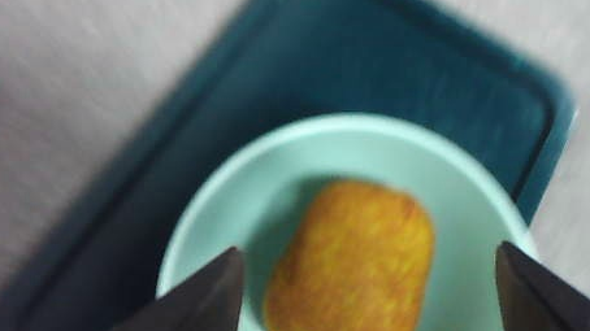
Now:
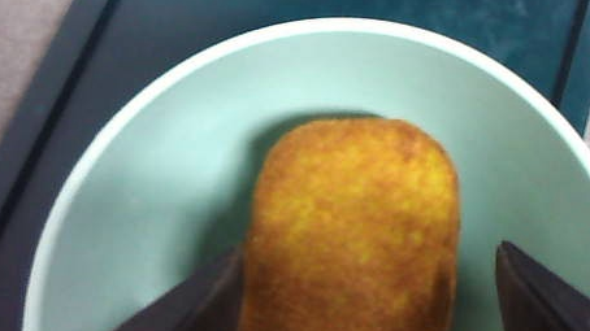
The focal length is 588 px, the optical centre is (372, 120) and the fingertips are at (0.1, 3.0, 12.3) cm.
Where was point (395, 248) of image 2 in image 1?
[392, 270]
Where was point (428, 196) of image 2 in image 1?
[416, 242]
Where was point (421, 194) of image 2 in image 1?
[412, 240]
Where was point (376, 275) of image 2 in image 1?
[377, 286]
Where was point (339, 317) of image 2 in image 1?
[349, 309]
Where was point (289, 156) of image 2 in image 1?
[334, 198]
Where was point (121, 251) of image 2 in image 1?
[212, 237]
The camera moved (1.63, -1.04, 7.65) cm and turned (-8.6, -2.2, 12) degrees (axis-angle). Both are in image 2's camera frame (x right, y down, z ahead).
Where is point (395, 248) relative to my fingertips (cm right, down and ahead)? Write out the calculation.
In image 1: (392, 270)
Lens distortion: small
Without the rotation = (392, 270) rotated by (8.6, 2.2, -12) degrees = (435, 170)
Shift in y = 170 - 248 = -78 px
Pixels from centre = 170 - 120 = 50 px
Depth = (focal length * move down - pixels from centre * move ahead) / shift = (588 * (-1.04) - 50 * 7.65) / (-78) = (-611.52 - 382.5) / (-78) = -994.02 / (-78) = 12.7 cm
Right of the camera = (x - centre x) * depth / focal length = (395 - 372) * 12.7 / 588 = 0.5 cm
Down from the camera = (y - centre y) * depth / focal length = (248 - 120) * 12.7 / 588 = 2.8 cm
From the fingertips = (right, down, depth) - fingertips = (0.5, 2.8, 12.7) - (0.1, 3.0, 12.3) = (0.4, -0.2, 0.4) cm
If I closed now, would that point be between the fingertips? yes
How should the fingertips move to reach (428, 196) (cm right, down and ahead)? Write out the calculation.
In image 1: (416, 242)
Lens distortion: small
Without the rotation = (416, 242) rotated by (8.6, 2.2, -12) degrees = (453, 139)
Shift in y = 139 - 196 = -57 px
Pixels from centre = 139 - 120 = 19 px
Depth = (focal length * move down - pixels from centre * move ahead) / shift = (588 * (-1.04) - 19 * 7.65) / (-57) = (-611.52 - 145.35) / (-57) = -756.87 / (-57) = 13.3 cm
Right of the camera = (x - centre x) * depth / focal length = (428 - 372) * 13.3 / 588 = 1.3 cm
Down from the camera = (y - centre y) * depth / focal length = (196 - 120) * 13.3 / 588 = 1.7 cm
From the fingertips = (right, down, depth) - fingertips = (1.3, 1.7, 13.3) - (0.1, 3.0, 12.3) = (1.2, -1.3, 1.0) cm
If I closed now, would that point be between the fingertips? maybe
